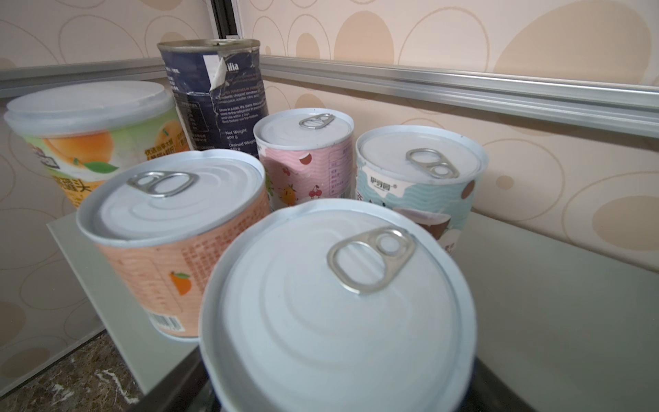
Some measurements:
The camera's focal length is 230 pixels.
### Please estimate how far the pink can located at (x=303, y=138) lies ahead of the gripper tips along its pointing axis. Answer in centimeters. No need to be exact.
10 cm

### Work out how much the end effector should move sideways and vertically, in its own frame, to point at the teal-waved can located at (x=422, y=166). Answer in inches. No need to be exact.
right: 2 in, up: 2 in

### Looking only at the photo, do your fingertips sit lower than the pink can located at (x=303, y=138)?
yes

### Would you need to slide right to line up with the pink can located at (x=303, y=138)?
no

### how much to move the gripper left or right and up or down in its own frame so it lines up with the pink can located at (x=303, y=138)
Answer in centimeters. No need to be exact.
left: 2 cm, up: 5 cm

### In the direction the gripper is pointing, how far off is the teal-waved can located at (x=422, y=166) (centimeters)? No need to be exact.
6 cm

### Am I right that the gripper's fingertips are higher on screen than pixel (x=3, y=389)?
yes

